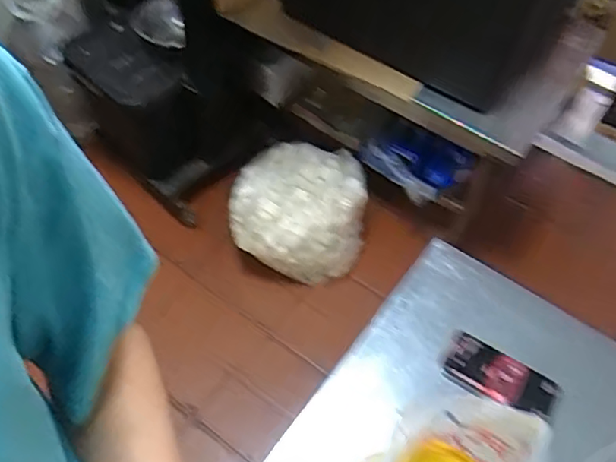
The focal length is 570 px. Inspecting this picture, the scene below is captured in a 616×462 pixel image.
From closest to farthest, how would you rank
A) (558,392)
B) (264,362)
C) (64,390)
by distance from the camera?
(64,390)
(558,392)
(264,362)

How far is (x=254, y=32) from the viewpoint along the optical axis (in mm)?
1714

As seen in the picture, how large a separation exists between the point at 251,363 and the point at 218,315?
179mm

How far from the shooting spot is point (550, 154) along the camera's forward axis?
237.9cm

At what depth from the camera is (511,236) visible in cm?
175.5

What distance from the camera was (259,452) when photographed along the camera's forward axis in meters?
1.449

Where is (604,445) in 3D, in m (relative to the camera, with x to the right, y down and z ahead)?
(0.349, 0.252, 0.669)

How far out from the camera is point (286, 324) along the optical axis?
1.679 m

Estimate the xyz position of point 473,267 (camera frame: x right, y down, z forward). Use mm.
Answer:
(245, 53, 843)

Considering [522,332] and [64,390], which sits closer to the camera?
[64,390]

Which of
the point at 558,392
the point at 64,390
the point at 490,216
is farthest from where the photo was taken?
the point at 490,216

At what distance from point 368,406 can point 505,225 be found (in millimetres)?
1202

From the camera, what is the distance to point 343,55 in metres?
1.557

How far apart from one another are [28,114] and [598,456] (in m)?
0.693

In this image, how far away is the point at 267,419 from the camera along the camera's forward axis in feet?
4.936

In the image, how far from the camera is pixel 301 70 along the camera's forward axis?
181.5 cm

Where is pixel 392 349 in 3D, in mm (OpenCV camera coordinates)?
(113, 158, 763)

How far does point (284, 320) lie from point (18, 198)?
144.8 centimetres

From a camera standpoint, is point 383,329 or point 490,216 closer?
point 383,329

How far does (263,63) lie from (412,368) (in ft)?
4.267

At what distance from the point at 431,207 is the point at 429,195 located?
0.166 m

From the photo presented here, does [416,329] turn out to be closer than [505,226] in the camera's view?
Yes

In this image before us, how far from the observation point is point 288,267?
5.400 feet
